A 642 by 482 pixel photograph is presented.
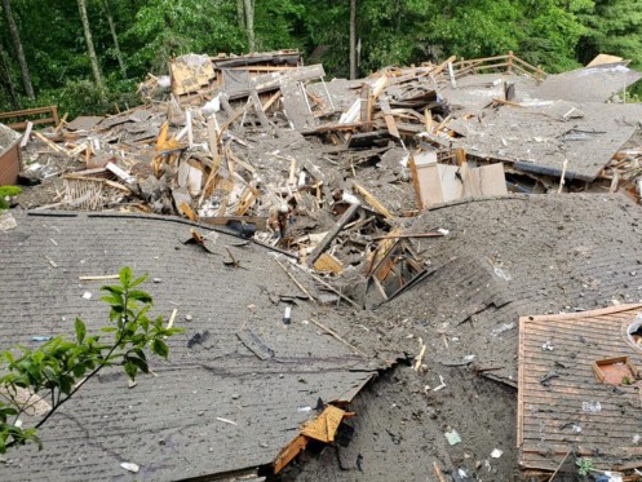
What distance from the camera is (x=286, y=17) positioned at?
29.9m

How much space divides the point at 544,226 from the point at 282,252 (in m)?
4.36

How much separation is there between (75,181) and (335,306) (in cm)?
668

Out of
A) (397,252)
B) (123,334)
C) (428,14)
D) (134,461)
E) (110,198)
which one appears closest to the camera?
(123,334)

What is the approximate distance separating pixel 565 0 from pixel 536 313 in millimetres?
21357

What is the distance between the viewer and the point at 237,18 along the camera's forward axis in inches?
1091

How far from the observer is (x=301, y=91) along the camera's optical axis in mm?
18350

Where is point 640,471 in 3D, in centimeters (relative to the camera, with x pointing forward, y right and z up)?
(695, 327, -236)

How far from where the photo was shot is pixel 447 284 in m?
10.5

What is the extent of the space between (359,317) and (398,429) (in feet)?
7.32

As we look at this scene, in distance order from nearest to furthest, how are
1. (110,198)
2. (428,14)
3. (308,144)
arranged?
1. (110,198)
2. (308,144)
3. (428,14)

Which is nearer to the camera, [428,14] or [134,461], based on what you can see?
[134,461]

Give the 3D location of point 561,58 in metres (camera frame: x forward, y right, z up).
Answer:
(27.20, 9.58, 7.26)

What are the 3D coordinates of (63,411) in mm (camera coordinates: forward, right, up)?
(7129, -2579, -1715)

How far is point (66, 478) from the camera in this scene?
647 cm

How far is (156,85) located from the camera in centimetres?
2030

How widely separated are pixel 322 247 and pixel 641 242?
5421 mm

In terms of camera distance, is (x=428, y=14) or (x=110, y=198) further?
(x=428, y=14)

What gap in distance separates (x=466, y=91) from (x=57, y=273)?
48.8 ft

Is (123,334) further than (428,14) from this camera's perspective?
No

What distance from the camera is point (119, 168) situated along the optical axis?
14221mm

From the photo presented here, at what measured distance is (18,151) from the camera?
14370 mm

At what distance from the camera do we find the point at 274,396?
7.81 m
